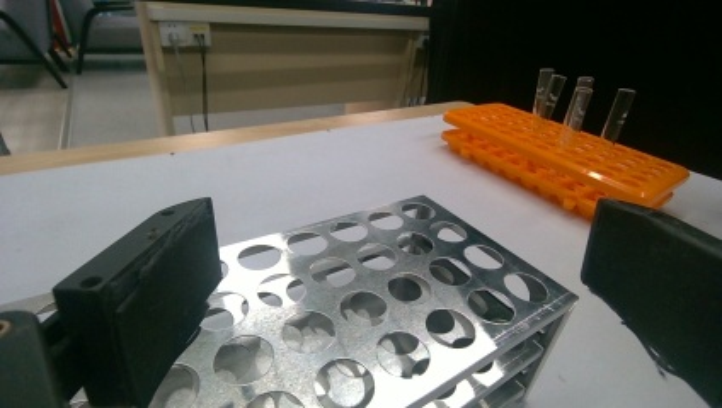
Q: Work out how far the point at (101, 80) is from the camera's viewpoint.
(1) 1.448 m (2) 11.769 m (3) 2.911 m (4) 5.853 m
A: 3
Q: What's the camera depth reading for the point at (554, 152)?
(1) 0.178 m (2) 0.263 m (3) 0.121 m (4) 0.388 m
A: 4
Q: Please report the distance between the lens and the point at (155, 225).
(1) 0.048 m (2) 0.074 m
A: 2
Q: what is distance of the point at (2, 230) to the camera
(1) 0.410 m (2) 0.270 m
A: 2
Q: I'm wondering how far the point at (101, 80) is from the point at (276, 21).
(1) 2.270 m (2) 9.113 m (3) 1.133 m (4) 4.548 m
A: 1
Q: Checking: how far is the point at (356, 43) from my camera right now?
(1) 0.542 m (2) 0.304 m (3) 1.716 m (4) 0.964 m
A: 3
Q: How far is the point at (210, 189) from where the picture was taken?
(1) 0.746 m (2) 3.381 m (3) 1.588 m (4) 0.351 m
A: 4
